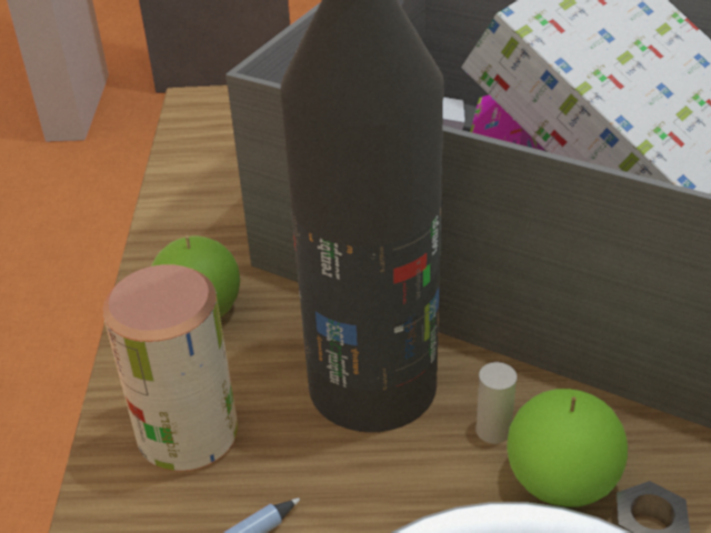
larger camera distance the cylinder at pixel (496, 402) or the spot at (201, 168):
The spot at (201, 168).
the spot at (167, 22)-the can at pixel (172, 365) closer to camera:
The can at pixel (172, 365).
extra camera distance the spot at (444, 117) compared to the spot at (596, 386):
15.7 cm.
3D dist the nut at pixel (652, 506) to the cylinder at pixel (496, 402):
10.8 cm.
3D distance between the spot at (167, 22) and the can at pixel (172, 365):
182.5 cm.
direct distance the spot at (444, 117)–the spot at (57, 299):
116.7 cm.
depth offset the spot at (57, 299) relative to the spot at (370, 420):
116.0 cm.
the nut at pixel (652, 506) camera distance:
58.8 cm.
